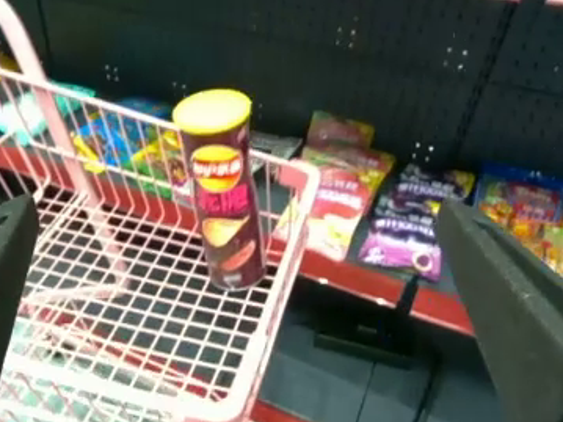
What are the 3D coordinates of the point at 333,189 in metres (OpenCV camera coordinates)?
(0.078, -0.031, 0.799)

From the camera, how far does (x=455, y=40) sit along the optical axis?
0.802 meters

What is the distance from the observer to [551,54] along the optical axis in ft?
2.551

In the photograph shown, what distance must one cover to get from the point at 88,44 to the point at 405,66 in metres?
0.621

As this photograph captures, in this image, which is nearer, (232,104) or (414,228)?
(232,104)

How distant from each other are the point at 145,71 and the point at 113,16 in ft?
0.383

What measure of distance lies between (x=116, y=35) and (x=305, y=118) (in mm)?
408

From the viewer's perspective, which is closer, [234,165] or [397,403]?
[234,165]

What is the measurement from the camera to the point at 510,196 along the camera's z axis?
82.2 cm

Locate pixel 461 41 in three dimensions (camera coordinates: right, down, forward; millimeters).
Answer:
(260, -246, 802)

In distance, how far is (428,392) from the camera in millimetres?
1011

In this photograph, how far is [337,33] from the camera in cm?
84.9

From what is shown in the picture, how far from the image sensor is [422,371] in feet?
3.426

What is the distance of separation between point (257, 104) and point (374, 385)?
0.588 metres

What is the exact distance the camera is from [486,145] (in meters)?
0.880

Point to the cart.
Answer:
[94,105]

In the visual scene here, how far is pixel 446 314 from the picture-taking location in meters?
0.711

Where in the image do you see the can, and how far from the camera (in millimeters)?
[223, 182], 462 millimeters

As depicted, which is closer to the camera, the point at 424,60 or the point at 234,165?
the point at 234,165
